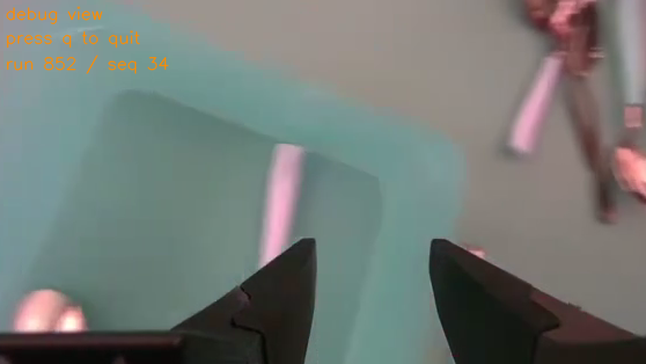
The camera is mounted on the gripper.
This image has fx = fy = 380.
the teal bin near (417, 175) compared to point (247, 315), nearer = point (247, 315)
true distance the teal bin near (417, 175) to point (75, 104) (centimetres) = 20
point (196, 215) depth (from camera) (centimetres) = 21
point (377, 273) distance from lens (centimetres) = 23
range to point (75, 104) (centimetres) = 20
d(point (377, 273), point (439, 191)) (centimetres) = 7
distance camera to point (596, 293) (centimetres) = 27
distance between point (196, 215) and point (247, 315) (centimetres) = 15
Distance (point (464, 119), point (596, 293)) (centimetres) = 16
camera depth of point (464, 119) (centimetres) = 26
